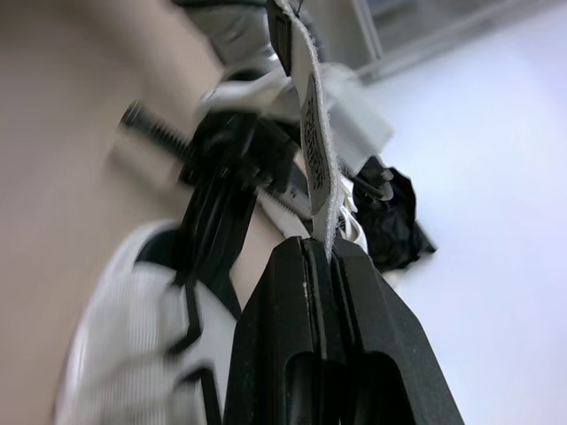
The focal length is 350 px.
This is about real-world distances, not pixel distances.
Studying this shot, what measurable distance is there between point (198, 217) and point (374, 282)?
0.492 feet

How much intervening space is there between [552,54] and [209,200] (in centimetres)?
99.4

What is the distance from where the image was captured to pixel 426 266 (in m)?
0.782

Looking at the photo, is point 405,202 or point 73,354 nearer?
point 73,354

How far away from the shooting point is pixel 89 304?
158 millimetres

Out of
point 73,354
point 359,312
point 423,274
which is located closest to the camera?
point 359,312

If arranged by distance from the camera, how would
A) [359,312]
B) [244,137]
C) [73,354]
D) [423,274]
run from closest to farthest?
[359,312]
[73,354]
[244,137]
[423,274]

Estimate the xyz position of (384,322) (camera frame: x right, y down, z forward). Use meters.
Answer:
(0.017, 0.019, 0.061)

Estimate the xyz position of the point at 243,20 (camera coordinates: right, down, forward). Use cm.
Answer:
(-2.6, -11.8, 21.0)

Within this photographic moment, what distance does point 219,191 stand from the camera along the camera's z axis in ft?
0.667

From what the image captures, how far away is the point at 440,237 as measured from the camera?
79.2cm

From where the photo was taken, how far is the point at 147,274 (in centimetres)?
18.3

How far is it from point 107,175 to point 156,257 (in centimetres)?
6.1

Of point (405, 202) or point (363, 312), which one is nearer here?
point (363, 312)

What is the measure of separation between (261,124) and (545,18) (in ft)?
3.425

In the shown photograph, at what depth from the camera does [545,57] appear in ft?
2.698

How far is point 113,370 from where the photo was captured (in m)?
0.147

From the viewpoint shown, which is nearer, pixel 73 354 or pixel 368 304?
pixel 368 304

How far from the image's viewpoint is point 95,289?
164 mm

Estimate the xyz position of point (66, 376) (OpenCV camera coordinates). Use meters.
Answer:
(-0.087, 0.064, 0.135)

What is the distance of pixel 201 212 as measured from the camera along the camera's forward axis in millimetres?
202

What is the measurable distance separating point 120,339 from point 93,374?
0.018m

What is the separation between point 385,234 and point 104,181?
0.651 meters
